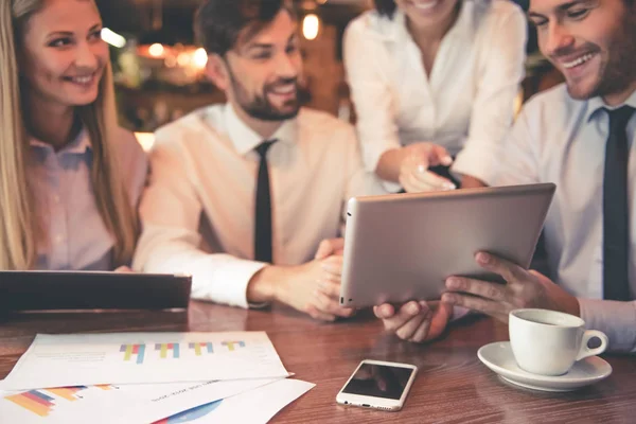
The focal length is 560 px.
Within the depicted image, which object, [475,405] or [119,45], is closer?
[475,405]

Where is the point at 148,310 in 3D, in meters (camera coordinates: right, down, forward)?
(-0.38, 0.22, 1.27)

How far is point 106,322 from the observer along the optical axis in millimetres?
1178

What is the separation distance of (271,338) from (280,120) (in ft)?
3.19

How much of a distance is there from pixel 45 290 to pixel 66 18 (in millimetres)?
737

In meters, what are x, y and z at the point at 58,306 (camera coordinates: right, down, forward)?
(-0.56, 0.20, 1.21)

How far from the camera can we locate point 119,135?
5.50 feet

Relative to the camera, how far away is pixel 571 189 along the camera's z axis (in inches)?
61.2

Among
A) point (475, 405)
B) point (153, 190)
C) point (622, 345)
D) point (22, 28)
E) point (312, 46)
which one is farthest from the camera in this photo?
point (312, 46)

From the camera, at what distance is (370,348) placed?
1.06 metres

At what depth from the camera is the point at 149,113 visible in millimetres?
3377

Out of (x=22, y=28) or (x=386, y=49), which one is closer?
(x=22, y=28)

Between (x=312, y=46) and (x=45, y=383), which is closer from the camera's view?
(x=45, y=383)

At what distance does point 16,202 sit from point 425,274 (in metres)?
1.06

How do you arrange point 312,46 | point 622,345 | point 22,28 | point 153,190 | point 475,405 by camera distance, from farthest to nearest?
point 312,46, point 153,190, point 22,28, point 622,345, point 475,405

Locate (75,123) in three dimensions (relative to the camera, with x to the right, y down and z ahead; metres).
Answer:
(-0.69, -0.25, 1.59)

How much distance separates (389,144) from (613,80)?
0.63m

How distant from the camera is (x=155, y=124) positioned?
2562 millimetres

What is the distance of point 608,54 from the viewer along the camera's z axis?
4.57 feet

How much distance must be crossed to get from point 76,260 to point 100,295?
50cm

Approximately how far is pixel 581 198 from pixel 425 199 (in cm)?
82

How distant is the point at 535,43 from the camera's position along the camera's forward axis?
1550mm

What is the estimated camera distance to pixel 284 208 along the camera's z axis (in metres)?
1.95
